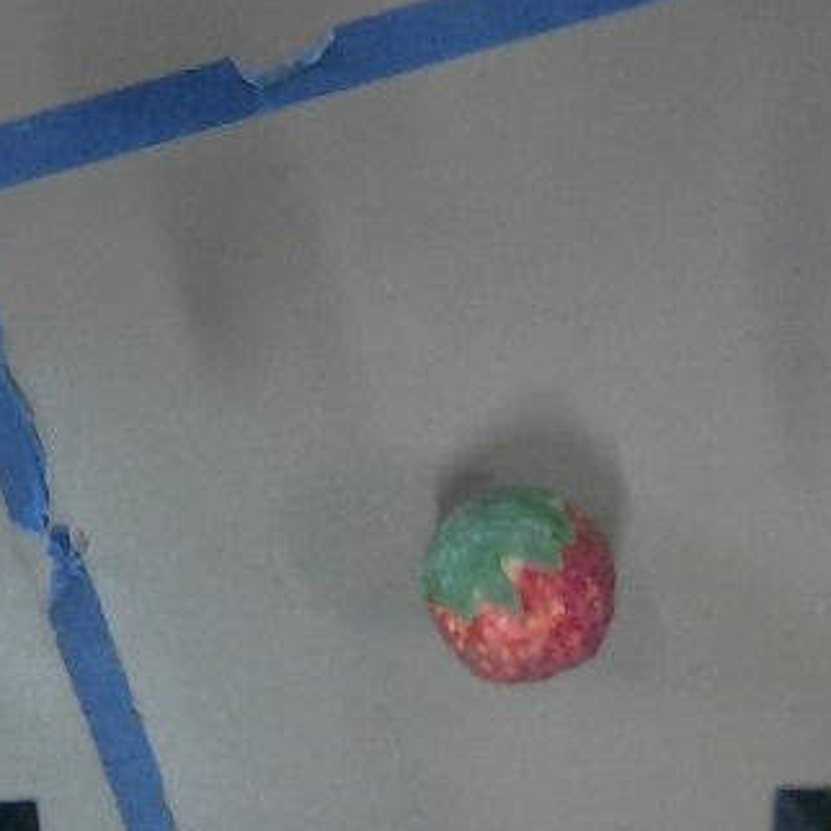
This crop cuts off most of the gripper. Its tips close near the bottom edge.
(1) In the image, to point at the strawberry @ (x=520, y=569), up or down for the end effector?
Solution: Up.
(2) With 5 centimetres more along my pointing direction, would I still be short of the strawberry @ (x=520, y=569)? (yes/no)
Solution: No.
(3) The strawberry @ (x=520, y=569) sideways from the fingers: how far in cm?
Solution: 2.1 centimetres to the right.
